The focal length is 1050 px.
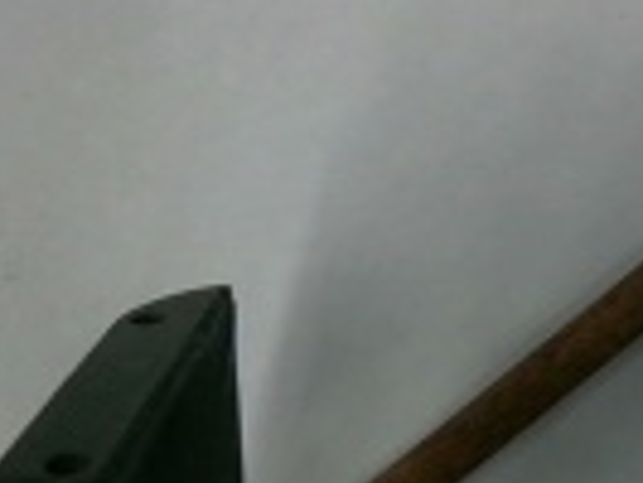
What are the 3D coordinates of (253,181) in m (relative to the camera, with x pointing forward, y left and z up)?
(0.121, 0.007, 0.007)

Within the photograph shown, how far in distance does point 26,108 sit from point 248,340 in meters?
0.036

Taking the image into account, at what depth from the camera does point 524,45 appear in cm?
11.4

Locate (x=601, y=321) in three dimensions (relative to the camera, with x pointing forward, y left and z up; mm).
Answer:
(117, -32, -9)

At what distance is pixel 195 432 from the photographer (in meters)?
0.084

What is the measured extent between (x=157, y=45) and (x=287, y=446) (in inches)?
1.92

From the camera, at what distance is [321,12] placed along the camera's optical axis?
4.59 inches

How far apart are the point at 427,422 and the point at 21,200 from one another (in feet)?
0.176

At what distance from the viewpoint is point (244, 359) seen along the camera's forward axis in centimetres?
12.6

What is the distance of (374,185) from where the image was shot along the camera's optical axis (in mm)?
119

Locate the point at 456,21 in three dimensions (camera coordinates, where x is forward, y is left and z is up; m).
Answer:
(0.114, -0.015, 0.024)

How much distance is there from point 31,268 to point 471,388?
0.053m

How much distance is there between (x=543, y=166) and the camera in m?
0.116

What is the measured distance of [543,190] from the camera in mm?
116

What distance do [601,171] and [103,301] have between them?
0.060 metres

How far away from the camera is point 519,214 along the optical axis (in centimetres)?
11.7

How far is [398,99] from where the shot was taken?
0.117 meters
